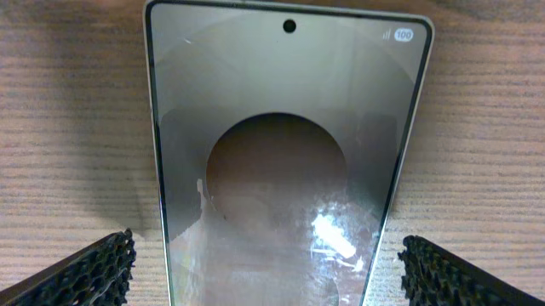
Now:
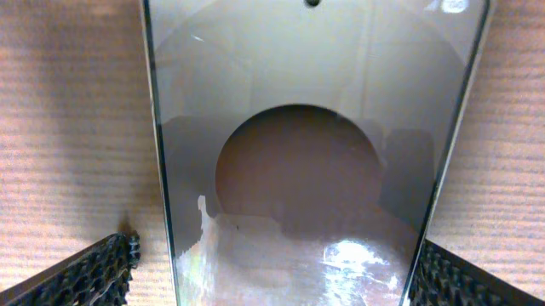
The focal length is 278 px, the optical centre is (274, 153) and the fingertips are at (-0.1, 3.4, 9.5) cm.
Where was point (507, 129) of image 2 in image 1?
[453, 127]
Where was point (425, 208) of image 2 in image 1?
[388, 194]
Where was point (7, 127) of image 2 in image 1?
[12, 127]
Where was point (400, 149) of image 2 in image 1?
[364, 141]
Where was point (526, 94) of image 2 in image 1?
[467, 98]
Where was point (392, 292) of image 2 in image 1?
[358, 274]
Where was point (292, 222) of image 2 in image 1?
[273, 213]
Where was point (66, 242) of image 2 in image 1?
[68, 232]
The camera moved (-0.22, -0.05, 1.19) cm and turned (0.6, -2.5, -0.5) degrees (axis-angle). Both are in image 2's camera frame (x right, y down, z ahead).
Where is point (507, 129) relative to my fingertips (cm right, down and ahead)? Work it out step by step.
Same point in image 1: (453, 127)
Lens distortion: small
Without the rotation = (453, 127) rotated by (-0.6, 2.5, 0.5) degrees = (471, 131)
Shift in x = 471 − 507 = -36 px
Pixels from centre = 471 − 274 = 197 px
Depth = (focal length × move right − pixels from centre × move ahead) ÷ shift = (278 × (-0.22) − 197 × 1.19) ÷ (-36) = (-61.16 − 234.43) ÷ (-36) = -295.59 ÷ (-36) = 8.2 cm
Right of the camera = (x − centre x) × depth ÷ focal length = (507 − 274) × 8.2 ÷ 278 = 6.9 cm
Down from the camera = (y − centre y) × depth ÷ focal length = (129 − 153) × 8.2 ÷ 278 = -0.7 cm
Offset = (right, down, depth) − fingertips = (6.9, -0.7, 8.2) − (-0.1, 3.4, 9.5) = (7.0, -4.1, -1.3) cm
Between the fingers? no
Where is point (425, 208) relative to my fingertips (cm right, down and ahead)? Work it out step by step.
Same point in image 1: (388, 194)
Lens distortion: small
Without the rotation = (388, 194) rotated by (-0.6, 2.5, 0.5) degrees = (402, 199)
Shift in x = 402 − 425 = -23 px
Pixels from centre = 402 − 274 = 128 px
Depth = (focal length × move right − pixels from centre × move ahead) ÷ shift = (278 × (-0.22) − 128 × 1.19) ÷ (-23) = (-61.16 − 152.32) ÷ (-23) = -213.48 ÷ (-23) = 9.3 cm
Right of the camera = (x − centre x) × depth ÷ focal length = (425 − 274) × 9.3 ÷ 278 = 5.1 cm
Down from the camera = (y − centre y) × depth ÷ focal length = (208 − 153) × 9.3 ÷ 278 = 1.8 cm
Offset = (right, down, depth) − fingertips = (5.1, 1.8, 9.3) − (-0.1, 3.4, 9.5) = (5.2, -1.6, -0.2) cm
Between the fingers? no
